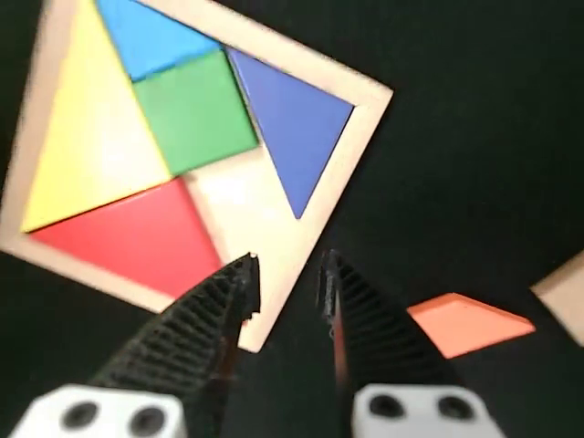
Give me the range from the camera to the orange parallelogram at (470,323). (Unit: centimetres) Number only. 17.3
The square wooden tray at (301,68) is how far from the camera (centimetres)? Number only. 15.2
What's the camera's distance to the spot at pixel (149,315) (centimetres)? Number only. 18.8
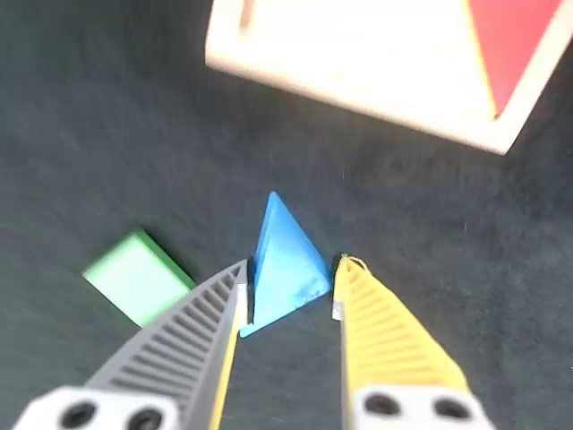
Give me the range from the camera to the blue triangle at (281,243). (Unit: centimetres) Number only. 12.2
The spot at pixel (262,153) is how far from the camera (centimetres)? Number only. 17.6
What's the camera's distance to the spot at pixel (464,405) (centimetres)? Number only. 7.3
